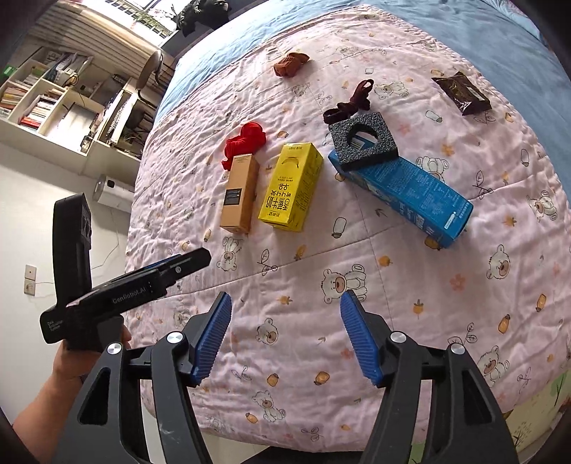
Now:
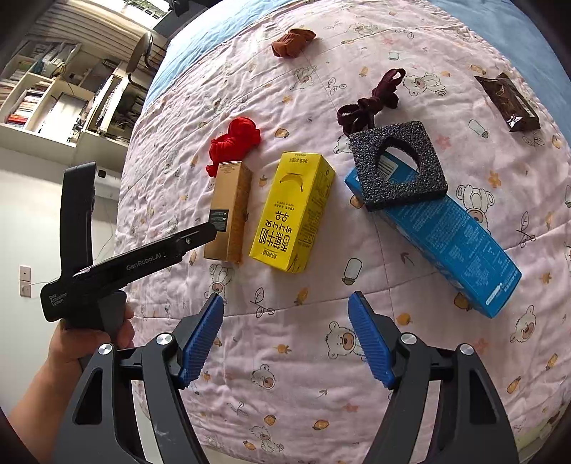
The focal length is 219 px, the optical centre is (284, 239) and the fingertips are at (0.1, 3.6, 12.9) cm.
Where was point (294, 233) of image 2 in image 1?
[292, 197]
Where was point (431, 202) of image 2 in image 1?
[389, 162]
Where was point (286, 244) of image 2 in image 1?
[286, 205]
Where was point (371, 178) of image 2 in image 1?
[344, 149]
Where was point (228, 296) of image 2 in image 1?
[238, 261]
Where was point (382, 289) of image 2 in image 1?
[363, 239]
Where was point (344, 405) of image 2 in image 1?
[342, 350]
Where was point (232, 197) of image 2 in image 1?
[244, 179]
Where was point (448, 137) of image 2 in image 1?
[408, 125]
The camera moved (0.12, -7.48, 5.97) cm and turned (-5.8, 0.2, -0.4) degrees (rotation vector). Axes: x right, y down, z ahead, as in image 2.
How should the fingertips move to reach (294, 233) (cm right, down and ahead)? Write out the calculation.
Match in image 1: (292, 197)
Lens distortion: small
Without the rotation = (292, 197) rotated by (5.8, -0.2, 0.4) degrees = (292, 174)
Shift in y = 174 - 233 = -59 px
Pixels from centre = 174 - 239 = -65 px
Depth = (focal length * move down - pixels from centre * move ahead) / shift = (219 * (-7.48) - (-65) * 5.97) / (-59) = (-1638.12 - (-388.05)) / (-59) = -1250.07 / (-59) = 21.2 cm
Right of the camera = (x - centre x) * depth / focal length = (294 - 284) * 21.2 / 219 = 1.0 cm
Down from the camera = (y - centre y) * depth / focal length = (233 - 239) * 21.2 / 219 = -0.6 cm
Offset = (right, down, depth) - fingertips = (1.0, -0.6, 21.2) - (0.1, 3.6, 12.9) = (0.9, -4.2, 8.3) cm
Between the fingers? no
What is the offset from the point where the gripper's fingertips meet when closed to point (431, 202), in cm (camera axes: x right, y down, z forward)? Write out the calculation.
Match in image 1: (389, 162)
Lens distortion: too large to triangulate
Estimated depth ~ 13.9 cm
Right of the camera ~ 11.3 cm
Down from the camera ~ -2.9 cm
Offset = (right, down, depth) - fingertips = (11.3, -2.9, 13.9) - (0.1, 3.6, 12.9) = (11.2, -6.5, 1.0) cm
Between the fingers? no
